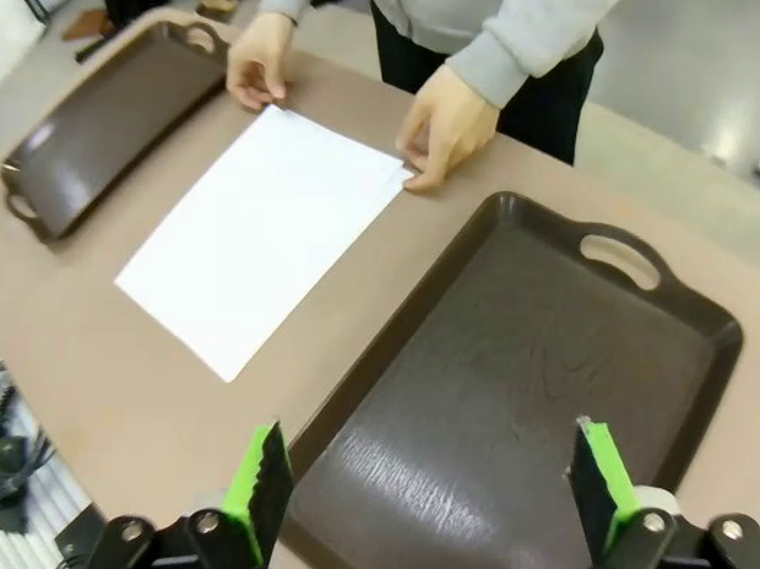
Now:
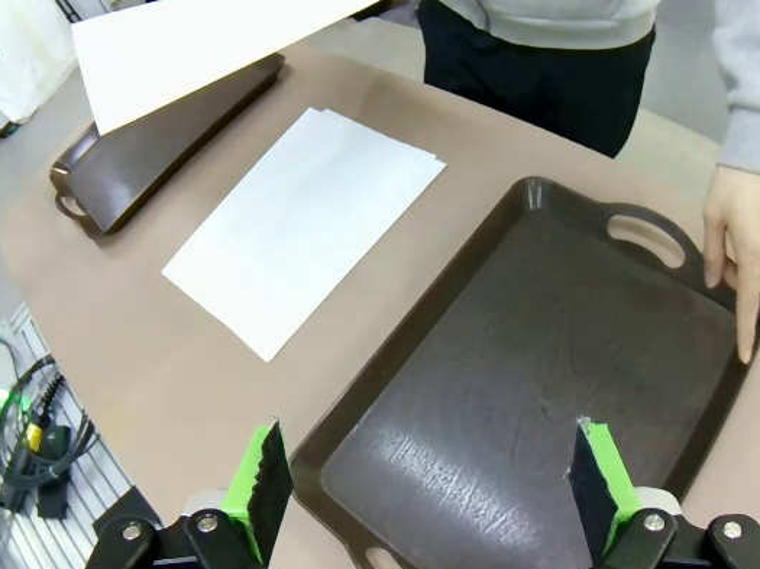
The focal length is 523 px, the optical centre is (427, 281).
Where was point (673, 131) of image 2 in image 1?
[633, 130]
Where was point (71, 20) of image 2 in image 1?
[28, 2]
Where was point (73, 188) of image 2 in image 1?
[23, 187]
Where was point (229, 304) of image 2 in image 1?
[188, 319]
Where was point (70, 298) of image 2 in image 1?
[21, 307]
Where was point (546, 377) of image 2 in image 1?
[519, 401]
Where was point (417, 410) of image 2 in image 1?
[388, 435]
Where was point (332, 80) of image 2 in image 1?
[295, 78]
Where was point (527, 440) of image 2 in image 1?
[501, 466]
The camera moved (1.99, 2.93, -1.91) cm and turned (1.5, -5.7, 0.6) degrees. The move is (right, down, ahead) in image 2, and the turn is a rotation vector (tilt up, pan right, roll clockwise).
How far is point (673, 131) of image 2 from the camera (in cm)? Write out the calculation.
Same point in image 1: (633, 130)
Lens distortion: too large to triangulate
Depth ≈ 167.8 cm
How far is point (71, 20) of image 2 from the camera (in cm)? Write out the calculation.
Same point in image 1: (28, 2)
Lens distortion: too large to triangulate
Depth ≈ 283.5 cm
